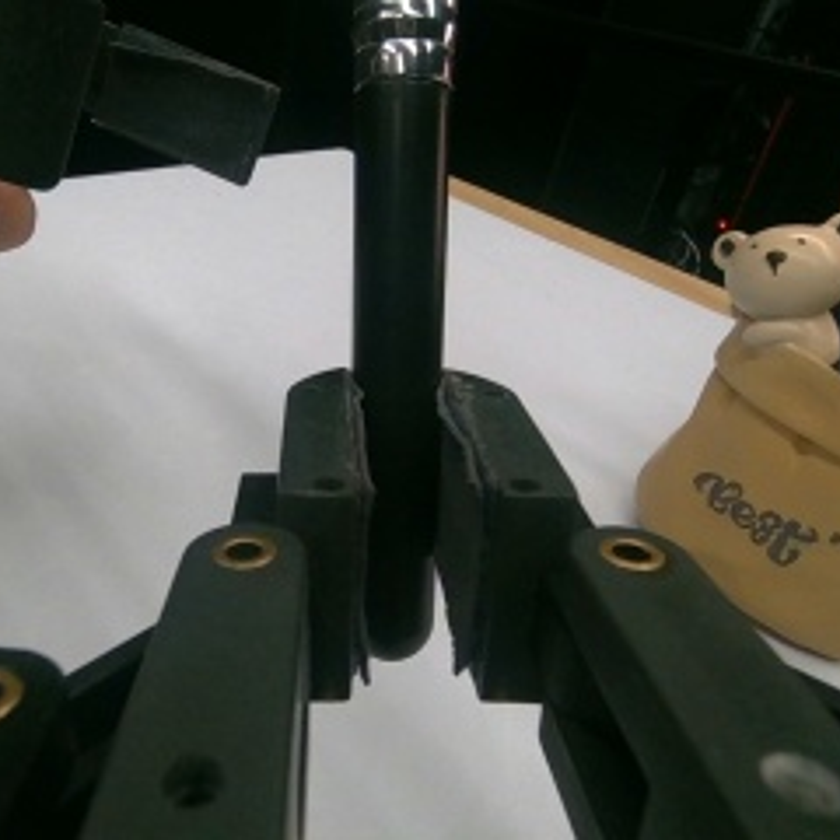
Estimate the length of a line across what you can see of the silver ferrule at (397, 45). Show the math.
Actual size ≈ 1.1 cm
Endpoints: (355, 45), (453, 45)
Apparent size = 453 − 355 = 98 px
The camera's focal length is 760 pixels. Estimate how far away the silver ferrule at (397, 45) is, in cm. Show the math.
Depth = focal length × actual size / apparent size = 760 × 1.1 / 98 = 8.5 cm
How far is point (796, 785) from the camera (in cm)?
4.2
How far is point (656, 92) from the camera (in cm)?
132.0
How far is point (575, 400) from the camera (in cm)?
31.3
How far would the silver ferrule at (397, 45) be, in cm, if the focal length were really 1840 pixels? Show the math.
Depth = focal length × actual size / apparent size = 1840 × 1.1 / 98 = 20.7 cm
